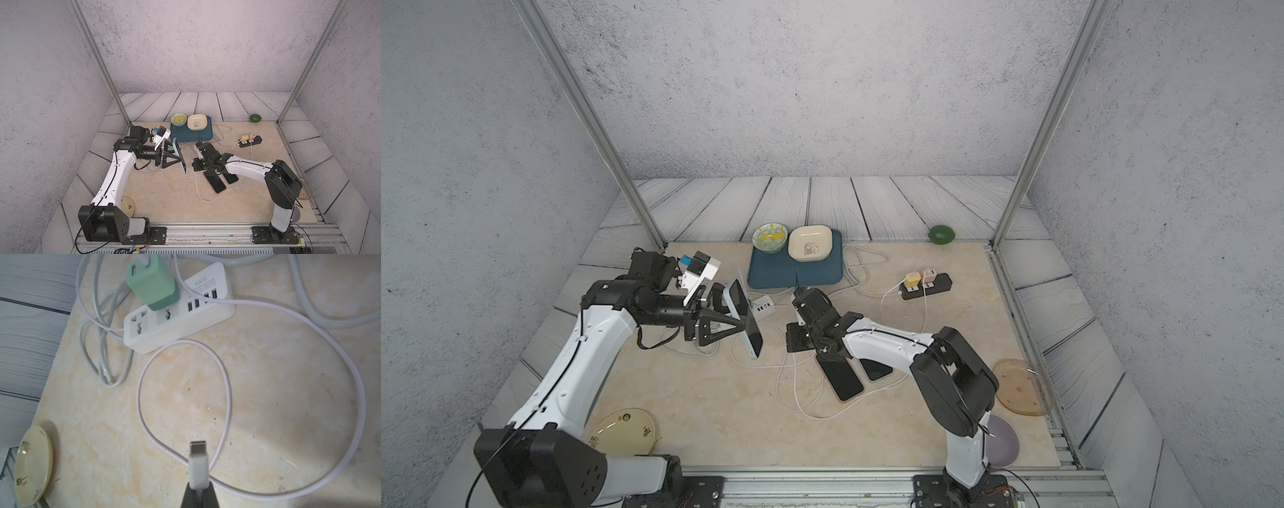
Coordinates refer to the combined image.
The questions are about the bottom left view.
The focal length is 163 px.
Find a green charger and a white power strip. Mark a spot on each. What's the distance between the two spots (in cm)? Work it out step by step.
Green charger: pixel (151, 282), depth ≈ 16.9 cm
White power strip: pixel (179, 320), depth ≈ 19.3 cm
Offset across the image ≈ 3.7 cm
Depth offset = 19.3 - 16.9 = 2.4 cm
Total distance = √(offset across the image² + depth offset²) = √(3.7² + 2.4²) = 4.4 cm
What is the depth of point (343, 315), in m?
0.146
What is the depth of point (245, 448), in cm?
17.0
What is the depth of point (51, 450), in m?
0.321
